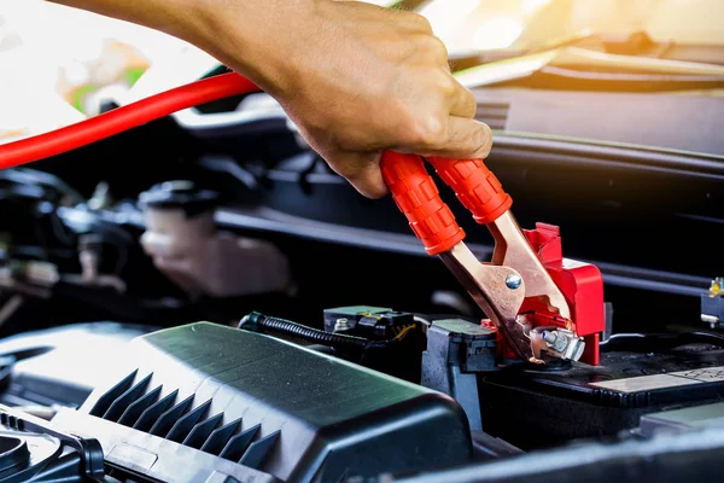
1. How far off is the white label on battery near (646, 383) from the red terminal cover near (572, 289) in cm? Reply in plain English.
The 3D distance between the red terminal cover near (572, 289) and the white label on battery near (646, 383) comes to 6.9cm.
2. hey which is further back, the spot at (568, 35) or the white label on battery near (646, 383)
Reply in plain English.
Checking the spot at (568, 35) against the white label on battery near (646, 383), the farther from the camera turns out to be the spot at (568, 35).
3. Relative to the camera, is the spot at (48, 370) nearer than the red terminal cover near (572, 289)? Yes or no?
no
